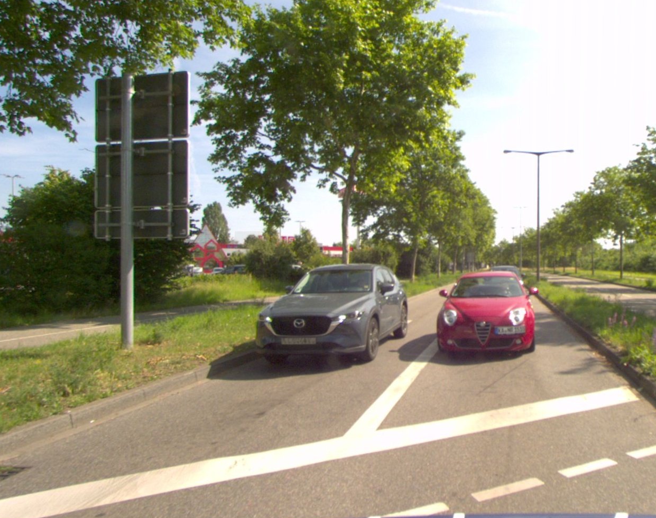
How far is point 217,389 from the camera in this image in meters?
7.61

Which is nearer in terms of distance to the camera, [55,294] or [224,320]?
[224,320]

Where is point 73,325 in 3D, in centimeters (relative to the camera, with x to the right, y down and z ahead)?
(-682, 192, 1615)

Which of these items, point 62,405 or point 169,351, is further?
point 169,351

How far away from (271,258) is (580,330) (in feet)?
81.0

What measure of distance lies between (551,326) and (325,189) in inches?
521

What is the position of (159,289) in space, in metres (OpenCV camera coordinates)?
(-5.85, 1.17, 20.40)

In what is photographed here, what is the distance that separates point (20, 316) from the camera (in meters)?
18.0

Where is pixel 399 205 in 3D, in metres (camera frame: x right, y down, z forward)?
(4.65, -3.33, 30.13)

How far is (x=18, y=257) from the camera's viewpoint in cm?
1753

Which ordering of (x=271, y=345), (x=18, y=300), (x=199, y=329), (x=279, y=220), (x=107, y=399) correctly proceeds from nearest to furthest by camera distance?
1. (x=107, y=399)
2. (x=271, y=345)
3. (x=199, y=329)
4. (x=18, y=300)
5. (x=279, y=220)

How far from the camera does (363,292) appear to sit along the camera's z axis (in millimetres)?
9680

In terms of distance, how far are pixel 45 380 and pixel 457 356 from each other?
19.1 feet

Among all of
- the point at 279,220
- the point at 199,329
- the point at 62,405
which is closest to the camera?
the point at 62,405

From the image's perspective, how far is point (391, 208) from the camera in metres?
36.8

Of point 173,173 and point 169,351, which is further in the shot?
point 169,351

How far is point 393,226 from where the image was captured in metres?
31.6

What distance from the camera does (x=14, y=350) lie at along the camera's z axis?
1189 centimetres

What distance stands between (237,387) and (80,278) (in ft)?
39.1

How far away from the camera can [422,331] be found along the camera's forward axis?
40.9 feet

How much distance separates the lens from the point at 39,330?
14.8m

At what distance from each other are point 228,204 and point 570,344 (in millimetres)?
13160

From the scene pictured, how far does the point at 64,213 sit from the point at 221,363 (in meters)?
12.3
